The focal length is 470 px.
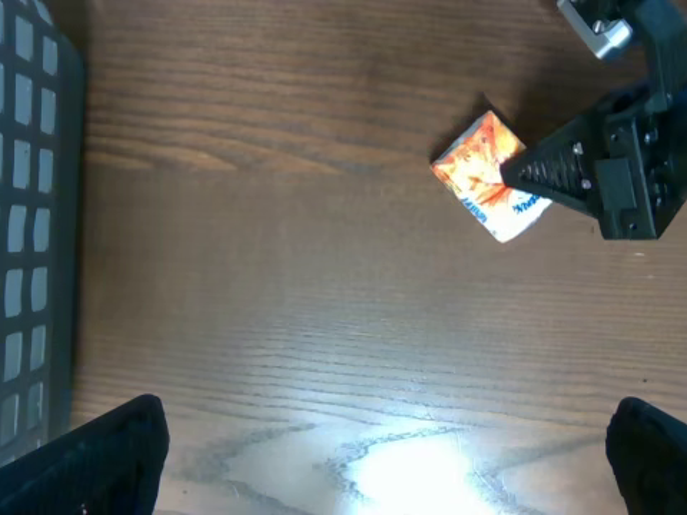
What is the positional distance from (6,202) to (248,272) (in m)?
0.144

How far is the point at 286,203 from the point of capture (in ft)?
1.117

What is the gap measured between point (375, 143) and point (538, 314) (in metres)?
0.169

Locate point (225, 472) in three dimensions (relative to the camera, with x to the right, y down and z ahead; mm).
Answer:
(-86, 159, 350)

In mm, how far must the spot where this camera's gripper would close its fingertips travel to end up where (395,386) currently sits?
250

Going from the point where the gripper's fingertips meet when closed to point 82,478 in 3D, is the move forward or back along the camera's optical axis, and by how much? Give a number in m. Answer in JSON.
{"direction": "back", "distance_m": 0.017}

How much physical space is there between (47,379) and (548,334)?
34.1cm

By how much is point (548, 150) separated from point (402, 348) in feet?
0.545

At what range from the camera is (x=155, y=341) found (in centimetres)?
35.3

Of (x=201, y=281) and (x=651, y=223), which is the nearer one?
(x=651, y=223)

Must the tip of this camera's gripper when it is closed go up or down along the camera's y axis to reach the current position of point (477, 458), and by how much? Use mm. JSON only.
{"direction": "down", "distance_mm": 113}

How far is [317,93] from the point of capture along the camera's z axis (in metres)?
0.336

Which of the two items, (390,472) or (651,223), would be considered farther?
(390,472)

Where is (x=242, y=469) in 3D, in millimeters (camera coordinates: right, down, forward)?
(-74, 157, 349)

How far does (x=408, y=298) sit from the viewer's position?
333 mm

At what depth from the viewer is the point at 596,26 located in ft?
0.704

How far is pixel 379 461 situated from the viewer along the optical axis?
0.338 m

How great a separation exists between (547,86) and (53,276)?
359 millimetres

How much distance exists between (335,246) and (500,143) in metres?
0.133

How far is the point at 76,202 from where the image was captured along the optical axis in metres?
0.348

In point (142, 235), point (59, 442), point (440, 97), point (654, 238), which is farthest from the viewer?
point (142, 235)

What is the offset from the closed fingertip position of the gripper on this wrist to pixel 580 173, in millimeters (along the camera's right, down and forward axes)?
(125, -81, 154)

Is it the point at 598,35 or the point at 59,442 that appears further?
the point at 598,35

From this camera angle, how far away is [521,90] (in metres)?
0.320

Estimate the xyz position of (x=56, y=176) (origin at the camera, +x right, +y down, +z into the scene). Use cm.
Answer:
(-18.4, -5.2, 31.6)

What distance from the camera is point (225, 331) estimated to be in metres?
0.348

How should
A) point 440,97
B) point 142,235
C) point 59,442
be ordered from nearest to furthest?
point 59,442, point 440,97, point 142,235
